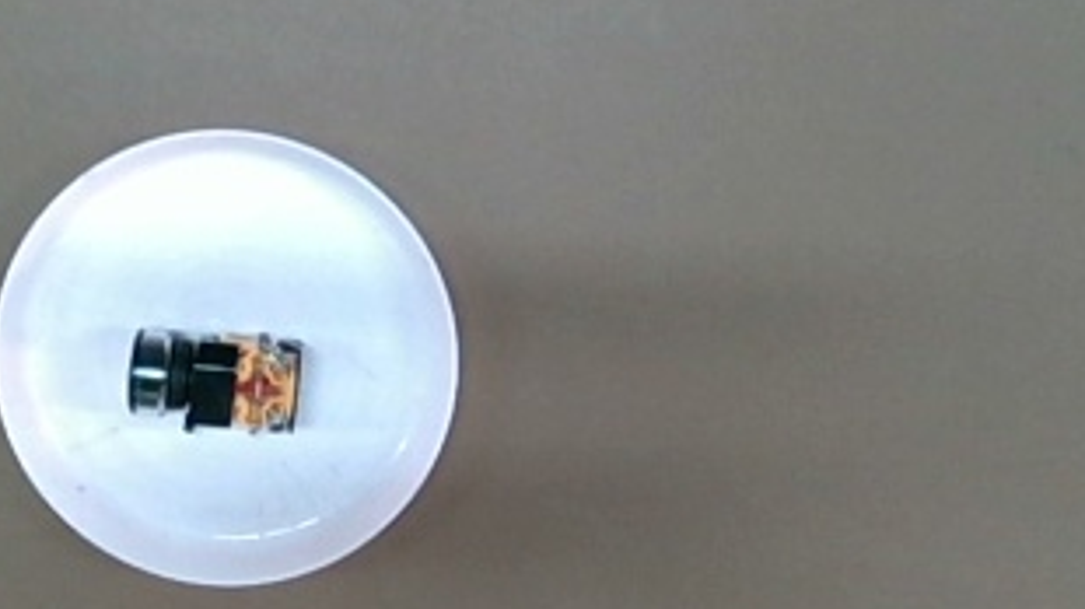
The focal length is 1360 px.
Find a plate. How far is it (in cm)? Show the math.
Pixel: (243, 530)
Edges: (61, 194), (390, 523)
Size in pixels = sqrt((390 - 61)^2 + (523 - 194)^2) = 465 px
Real size: about 18.6 cm
Depth = focal length * real size / size in pixels = 1360 * 18.6 / 465 = 54.4 cm
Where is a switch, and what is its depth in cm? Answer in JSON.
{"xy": [211, 383], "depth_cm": 52.8}
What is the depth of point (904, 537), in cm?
56.5
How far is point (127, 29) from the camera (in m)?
0.535
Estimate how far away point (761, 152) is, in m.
0.539
